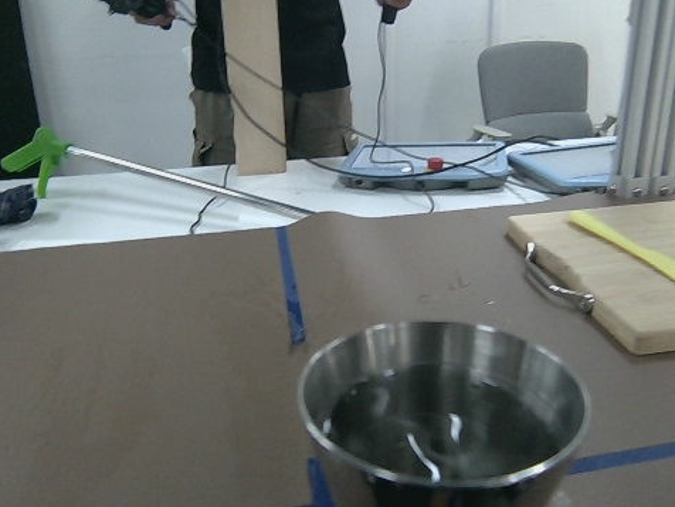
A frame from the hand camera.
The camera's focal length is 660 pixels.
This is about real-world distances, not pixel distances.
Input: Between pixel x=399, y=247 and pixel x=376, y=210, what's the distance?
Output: About 431 mm, straight-line.
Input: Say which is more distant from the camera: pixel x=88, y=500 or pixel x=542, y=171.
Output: Farther: pixel x=542, y=171
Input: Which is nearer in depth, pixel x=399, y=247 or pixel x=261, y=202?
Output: Pixel x=399, y=247 is closer.
